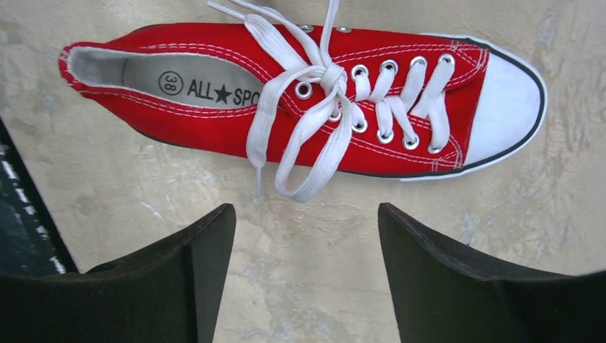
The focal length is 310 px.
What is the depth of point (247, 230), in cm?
22.2
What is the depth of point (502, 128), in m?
0.18
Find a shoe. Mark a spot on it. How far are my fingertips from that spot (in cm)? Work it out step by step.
Where the fingertips would meet: at (305, 208), depth ≈ 15.0 cm
Shoe: at (409, 107), depth ≈ 17.4 cm
Forward = object depth - fingertip depth = 17.4 - 15.0 = 2.4 cm
Right of the fingertips ≈ 5.8 cm
Down from the fingertips ≈ -5.4 cm
Total distance = √(forward² + right² + down²) = √(2.4² + 5.8² + (-5.4)²) = 8.3 cm
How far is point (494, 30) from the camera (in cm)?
20.8
